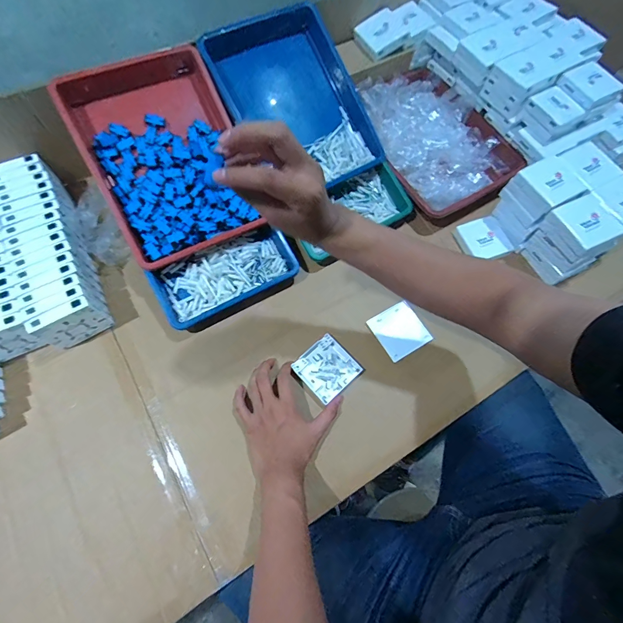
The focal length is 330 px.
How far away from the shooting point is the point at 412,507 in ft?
2.812

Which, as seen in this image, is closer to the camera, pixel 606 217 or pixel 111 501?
pixel 111 501

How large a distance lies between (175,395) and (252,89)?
0.560 m

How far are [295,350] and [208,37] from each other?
55.3 cm

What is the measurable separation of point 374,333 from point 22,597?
2.013 feet

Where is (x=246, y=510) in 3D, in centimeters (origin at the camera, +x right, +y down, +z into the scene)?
(-9.4, 28.8, 48.4)

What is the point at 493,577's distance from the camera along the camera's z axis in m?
0.325

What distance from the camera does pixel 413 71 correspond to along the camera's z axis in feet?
2.376

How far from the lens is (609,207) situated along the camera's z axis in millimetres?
558

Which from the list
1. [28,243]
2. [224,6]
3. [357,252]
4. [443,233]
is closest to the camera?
[357,252]

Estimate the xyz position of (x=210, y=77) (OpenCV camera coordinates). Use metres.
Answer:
(-0.169, -0.390, 0.558)

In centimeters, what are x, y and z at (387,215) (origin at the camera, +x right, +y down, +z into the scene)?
(15.3, -19.3, 66.9)

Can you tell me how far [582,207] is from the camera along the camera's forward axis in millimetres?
556

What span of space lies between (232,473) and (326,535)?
0.545ft

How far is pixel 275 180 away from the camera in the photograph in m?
0.296

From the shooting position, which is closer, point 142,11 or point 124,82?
point 124,82

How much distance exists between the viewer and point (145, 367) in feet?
1.803

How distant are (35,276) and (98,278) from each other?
96 millimetres

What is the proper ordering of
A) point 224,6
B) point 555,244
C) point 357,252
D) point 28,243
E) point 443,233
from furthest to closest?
point 224,6
point 443,233
point 555,244
point 28,243
point 357,252

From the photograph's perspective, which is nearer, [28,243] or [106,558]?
[106,558]

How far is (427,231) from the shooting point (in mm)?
678

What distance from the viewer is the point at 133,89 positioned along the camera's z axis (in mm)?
549

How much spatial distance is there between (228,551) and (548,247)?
719 mm
